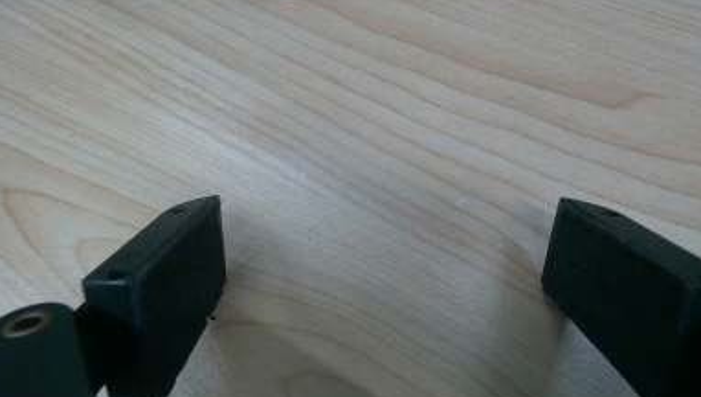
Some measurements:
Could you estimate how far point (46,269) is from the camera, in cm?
About 10.4 centimetres.
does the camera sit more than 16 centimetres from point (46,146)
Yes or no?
No.
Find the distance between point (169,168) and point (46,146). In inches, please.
About 1.6 inches, straight-line.
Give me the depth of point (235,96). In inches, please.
The camera is 5.1 inches from point (235,96).
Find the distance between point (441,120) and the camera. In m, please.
Approximately 0.125 metres.
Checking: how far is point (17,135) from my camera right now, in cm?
The depth is 12.3 centimetres.
